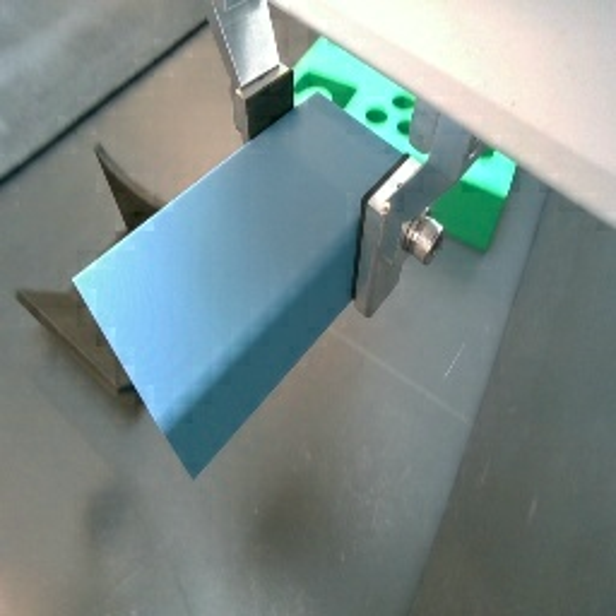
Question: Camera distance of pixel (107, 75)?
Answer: 0.473m

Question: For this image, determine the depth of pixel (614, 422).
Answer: 0.190m

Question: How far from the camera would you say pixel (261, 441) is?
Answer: 0.265m

